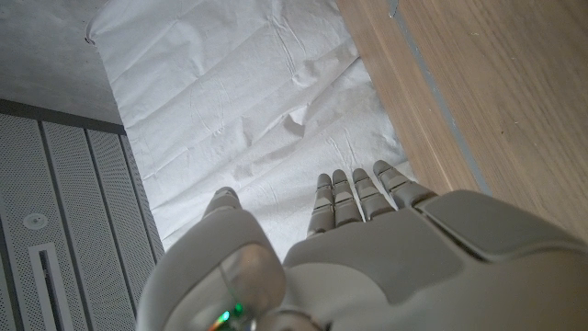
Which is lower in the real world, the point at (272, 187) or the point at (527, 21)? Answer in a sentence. The point at (527, 21) is lower.
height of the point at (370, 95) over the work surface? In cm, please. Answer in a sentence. It's 1.6 centimetres up.
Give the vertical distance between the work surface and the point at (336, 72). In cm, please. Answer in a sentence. It's 7.6 centimetres up.
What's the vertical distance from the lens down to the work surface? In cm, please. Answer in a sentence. The camera is at 14.5 centimetres.
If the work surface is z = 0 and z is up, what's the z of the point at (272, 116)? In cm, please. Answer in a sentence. It's 29.9 centimetres up.
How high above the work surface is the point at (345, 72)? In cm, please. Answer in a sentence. Its height is 5.3 centimetres.
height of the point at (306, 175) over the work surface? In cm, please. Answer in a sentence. Its height is 26.9 centimetres.
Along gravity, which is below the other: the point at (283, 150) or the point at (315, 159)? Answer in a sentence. It's the point at (315, 159).
